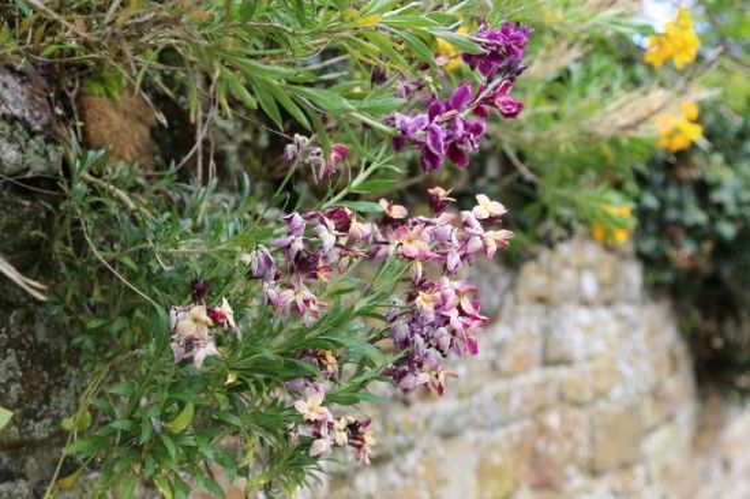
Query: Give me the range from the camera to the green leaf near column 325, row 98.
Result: It's about 78.9 cm away.
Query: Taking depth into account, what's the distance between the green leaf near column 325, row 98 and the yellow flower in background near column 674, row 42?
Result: Around 53.0 cm.
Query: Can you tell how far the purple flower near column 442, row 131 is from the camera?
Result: That's 85.7 cm.
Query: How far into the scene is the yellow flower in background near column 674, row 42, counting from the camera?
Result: About 121.1 cm.
